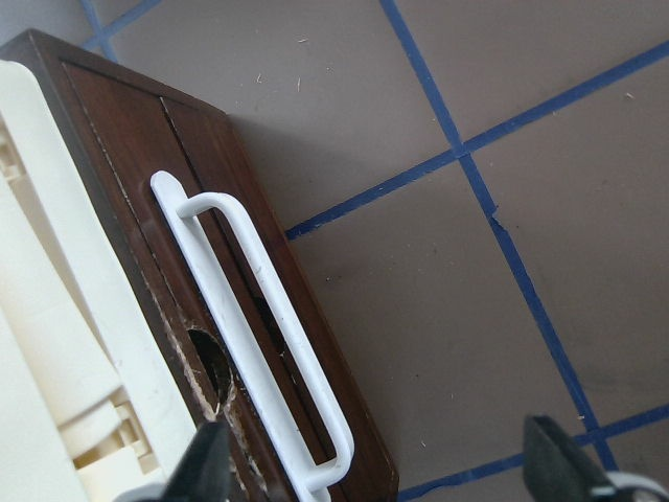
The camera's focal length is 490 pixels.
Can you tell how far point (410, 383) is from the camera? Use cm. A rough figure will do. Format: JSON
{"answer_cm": 40}

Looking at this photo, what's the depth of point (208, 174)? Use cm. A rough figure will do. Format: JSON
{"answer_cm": 32}

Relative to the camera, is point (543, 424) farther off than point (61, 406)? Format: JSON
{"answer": false}

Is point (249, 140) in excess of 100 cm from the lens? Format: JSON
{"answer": false}

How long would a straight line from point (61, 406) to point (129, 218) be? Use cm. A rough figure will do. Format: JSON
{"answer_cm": 9}

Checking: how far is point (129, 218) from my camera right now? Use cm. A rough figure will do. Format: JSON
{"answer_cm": 22}

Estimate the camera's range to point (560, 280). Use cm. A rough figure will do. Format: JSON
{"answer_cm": 37}

